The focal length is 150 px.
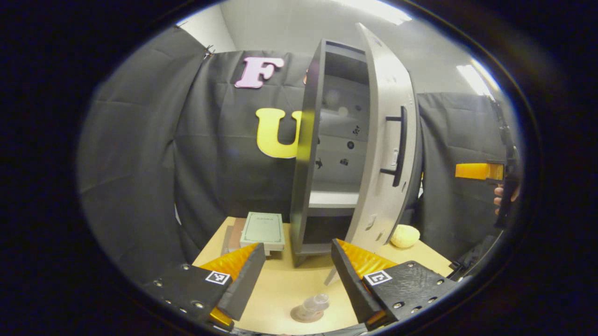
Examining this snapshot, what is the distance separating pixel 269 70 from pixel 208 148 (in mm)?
615

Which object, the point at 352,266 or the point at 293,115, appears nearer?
the point at 352,266

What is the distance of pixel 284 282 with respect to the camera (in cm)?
37.4

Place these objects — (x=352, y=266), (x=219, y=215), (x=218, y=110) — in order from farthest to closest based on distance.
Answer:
(x=219, y=215), (x=218, y=110), (x=352, y=266)

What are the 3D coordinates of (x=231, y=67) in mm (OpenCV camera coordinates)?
(-400, -706, 623)

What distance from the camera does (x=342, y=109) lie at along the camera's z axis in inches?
21.86

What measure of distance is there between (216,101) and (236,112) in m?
0.153

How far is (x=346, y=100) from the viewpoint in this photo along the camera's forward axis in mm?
549

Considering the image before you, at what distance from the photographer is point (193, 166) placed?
695mm

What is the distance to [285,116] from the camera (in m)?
0.733

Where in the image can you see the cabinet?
(310, 154)

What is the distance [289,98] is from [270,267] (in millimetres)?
901

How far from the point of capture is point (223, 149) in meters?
0.711

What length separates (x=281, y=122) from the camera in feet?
2.411

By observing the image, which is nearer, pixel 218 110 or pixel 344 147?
pixel 344 147

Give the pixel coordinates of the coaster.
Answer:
[301,315]

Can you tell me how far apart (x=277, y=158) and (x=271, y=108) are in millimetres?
308

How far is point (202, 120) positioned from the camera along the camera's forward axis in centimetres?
66.2

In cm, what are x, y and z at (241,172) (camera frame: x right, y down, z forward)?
(-29.2, 1.5, 74.7)
